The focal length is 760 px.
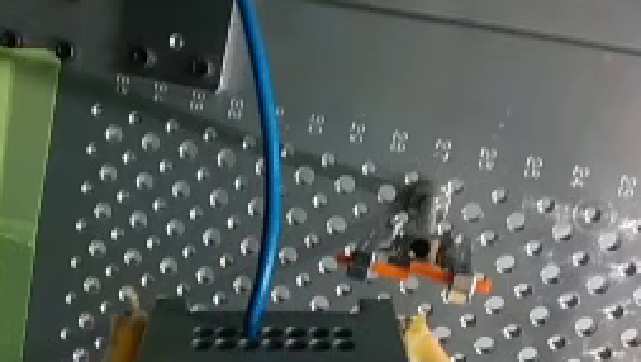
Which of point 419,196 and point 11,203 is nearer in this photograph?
point 419,196

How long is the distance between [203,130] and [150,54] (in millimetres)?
44

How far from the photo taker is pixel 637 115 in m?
0.34

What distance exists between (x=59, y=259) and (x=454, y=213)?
0.20 meters

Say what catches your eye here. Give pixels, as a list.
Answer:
- orange-tipped clip (416,256)

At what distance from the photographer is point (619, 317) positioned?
13.89 inches

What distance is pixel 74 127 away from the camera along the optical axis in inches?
15.14

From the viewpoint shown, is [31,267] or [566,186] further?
[31,267]

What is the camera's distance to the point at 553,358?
1.177 feet

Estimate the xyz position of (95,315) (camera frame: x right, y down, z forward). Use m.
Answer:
(-0.119, 0.071, 0.392)

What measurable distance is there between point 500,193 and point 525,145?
0.078 ft

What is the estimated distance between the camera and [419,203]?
359 millimetres

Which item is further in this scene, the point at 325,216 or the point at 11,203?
the point at 11,203

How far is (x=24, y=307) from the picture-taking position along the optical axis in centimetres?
39.9

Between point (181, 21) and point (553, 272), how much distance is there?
20.9 cm

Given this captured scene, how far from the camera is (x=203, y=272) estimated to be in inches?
15.02

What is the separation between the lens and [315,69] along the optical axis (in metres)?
0.36

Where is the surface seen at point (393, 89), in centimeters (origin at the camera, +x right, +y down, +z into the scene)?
(3.3, -4.2, 35.9)
